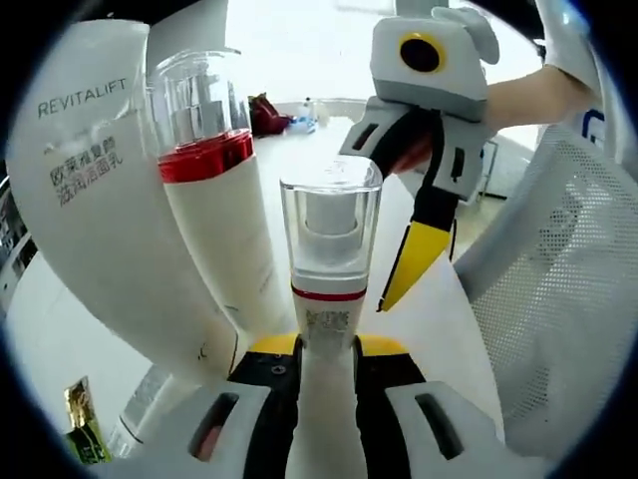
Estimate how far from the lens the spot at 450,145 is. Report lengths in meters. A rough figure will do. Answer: 0.10 meters.
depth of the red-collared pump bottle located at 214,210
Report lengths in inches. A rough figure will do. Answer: 3 inches.
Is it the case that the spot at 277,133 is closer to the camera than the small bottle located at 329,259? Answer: No.
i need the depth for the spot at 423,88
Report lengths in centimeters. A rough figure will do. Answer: 9 centimeters.
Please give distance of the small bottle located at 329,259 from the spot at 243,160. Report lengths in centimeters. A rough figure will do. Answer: 5 centimeters.
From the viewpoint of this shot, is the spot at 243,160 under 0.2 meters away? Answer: Yes.
